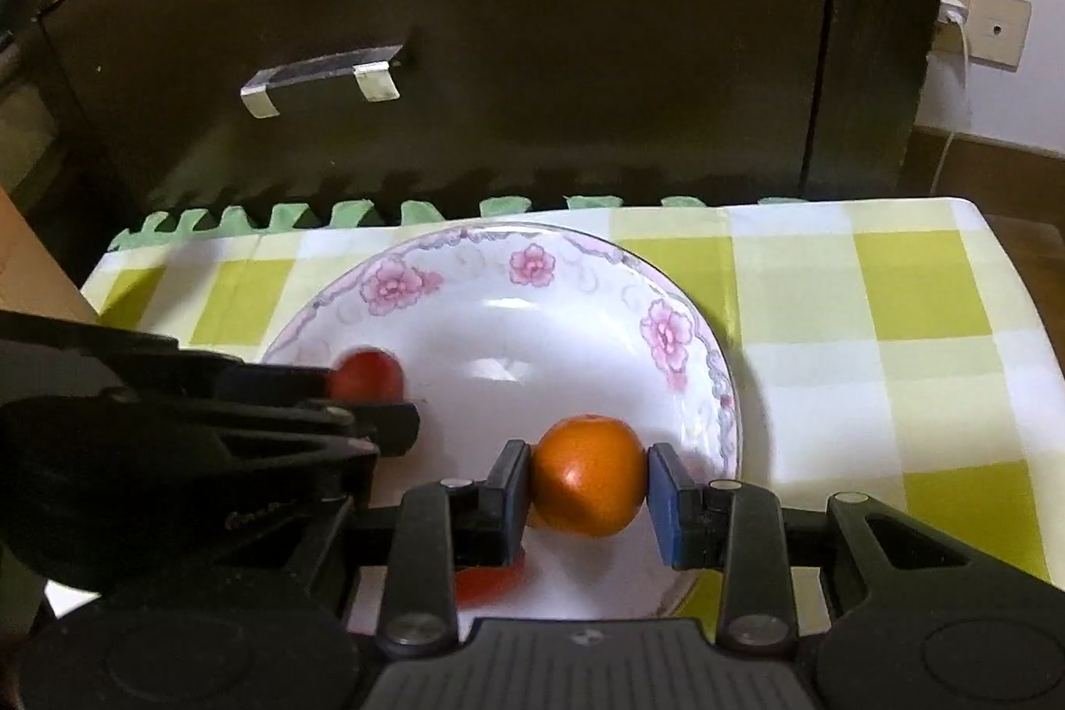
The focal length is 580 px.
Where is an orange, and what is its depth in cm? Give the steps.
Pixel: (587, 467)
Opposite edges: (588, 414), (588, 535)
Apparent span = 535 - 414 = 121 px
Actual span ≈ 2.9 cm
Depth = focal length * actual span / apparent span = 580 * 2.9 / 121 = 13.9 cm
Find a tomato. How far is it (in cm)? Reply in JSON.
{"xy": [366, 376], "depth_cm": 19.3}
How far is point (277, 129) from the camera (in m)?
0.277
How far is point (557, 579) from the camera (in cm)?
17.2
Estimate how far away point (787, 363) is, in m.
0.216
